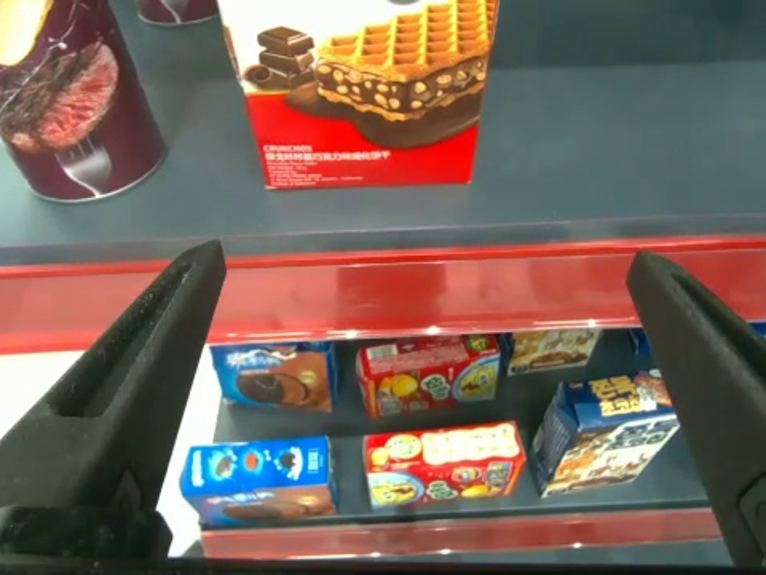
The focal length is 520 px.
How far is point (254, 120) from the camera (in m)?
0.217
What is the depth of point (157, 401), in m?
0.091
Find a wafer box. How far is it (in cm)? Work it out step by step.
Position in the image: (364, 72)
Opposite edges: (246, 95), (482, 95)
Size in pixels = 482 − 246 = 236 px
Real size ≈ 9.5 cm
Depth = focal length × real size / size in pixels = 520 × 9.5 / 236 = 20.9 cm
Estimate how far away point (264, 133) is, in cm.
22.1
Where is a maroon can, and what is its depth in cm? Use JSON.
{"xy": [35, 55], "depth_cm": 19.7}
